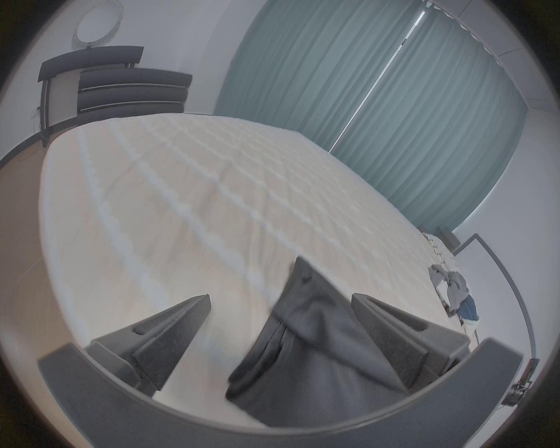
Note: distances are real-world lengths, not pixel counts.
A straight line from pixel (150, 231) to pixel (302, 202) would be 10.0 inches long.
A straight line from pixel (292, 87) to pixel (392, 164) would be 49.5 inches long.
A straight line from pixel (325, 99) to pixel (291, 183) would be 56.7 inches long.
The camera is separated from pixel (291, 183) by 13.4 inches.
